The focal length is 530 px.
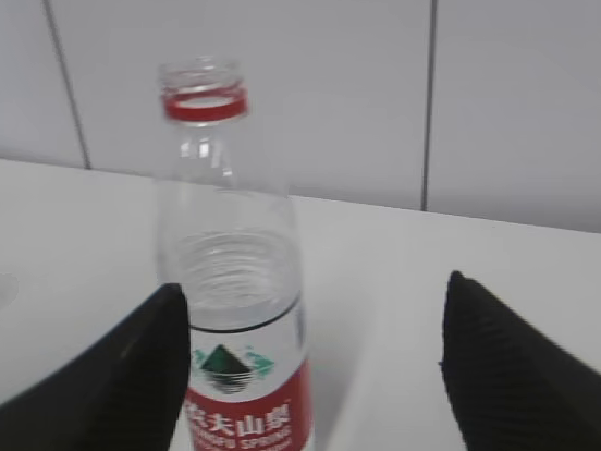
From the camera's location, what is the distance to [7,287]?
1.545 ft

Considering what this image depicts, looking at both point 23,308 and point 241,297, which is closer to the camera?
point 241,297

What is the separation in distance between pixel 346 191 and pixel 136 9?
28.5cm

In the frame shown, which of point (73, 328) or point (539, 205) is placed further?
point (539, 205)

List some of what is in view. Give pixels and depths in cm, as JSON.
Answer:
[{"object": "bottle", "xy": [236, 319], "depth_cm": 22.0}]

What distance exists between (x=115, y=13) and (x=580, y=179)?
49.0 centimetres

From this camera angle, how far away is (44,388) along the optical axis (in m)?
0.080

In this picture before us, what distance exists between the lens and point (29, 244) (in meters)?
0.529

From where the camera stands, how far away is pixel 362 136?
21.20 inches

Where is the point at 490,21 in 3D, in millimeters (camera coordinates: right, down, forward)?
(164, -176, 449)

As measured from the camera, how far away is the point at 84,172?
2.194ft

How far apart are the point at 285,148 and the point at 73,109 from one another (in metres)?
0.264

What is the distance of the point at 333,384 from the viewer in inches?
14.11

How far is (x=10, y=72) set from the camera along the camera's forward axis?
0.642 m

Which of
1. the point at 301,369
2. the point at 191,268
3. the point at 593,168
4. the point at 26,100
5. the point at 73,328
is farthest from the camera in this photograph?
the point at 26,100

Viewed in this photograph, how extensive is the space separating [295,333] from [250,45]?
368 mm

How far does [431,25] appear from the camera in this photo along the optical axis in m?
0.465

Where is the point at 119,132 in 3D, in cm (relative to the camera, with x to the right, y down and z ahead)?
(-21.2, -10.9, 63.2)
